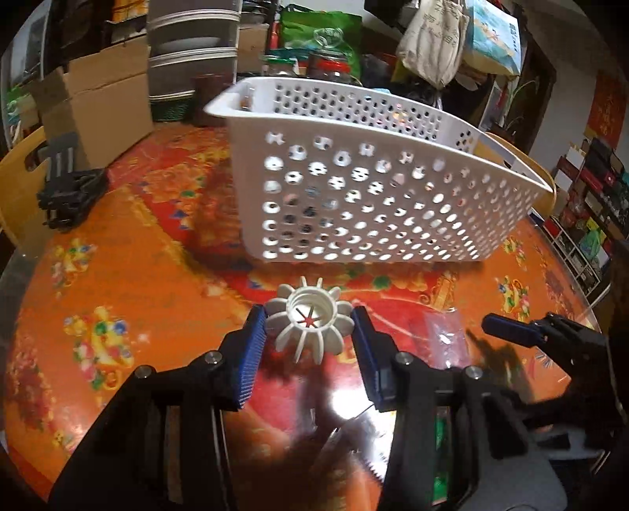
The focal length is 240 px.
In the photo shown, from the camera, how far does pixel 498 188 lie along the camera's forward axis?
5.17 inches

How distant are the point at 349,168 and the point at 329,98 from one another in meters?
0.20

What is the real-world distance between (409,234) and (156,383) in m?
0.17

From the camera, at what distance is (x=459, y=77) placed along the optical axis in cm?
64.7

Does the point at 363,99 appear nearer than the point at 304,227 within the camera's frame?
No

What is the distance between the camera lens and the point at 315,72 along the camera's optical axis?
0.49 metres

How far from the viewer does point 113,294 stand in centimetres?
15.0

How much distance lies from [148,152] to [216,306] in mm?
334

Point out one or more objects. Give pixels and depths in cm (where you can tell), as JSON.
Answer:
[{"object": "black clamp", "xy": [70, 197]}, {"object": "white perforated basket", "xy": [373, 189], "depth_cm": 13.4}, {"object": "white finned soft toy", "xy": [308, 324]}, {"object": "worktop", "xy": [118, 274], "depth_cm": 16.4}]

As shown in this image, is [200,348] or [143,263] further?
[143,263]

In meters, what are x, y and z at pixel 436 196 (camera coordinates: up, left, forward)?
(0.034, -0.083, 0.139)

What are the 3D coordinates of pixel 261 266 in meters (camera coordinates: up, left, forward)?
(-0.014, 0.038, 0.195)

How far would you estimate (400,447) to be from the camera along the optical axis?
4.2 cm

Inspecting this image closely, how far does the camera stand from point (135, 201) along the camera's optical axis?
23.4 centimetres

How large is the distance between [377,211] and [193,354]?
15.1cm

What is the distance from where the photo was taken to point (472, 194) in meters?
0.14

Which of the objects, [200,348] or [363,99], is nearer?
[200,348]

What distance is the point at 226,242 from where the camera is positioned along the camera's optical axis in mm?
208
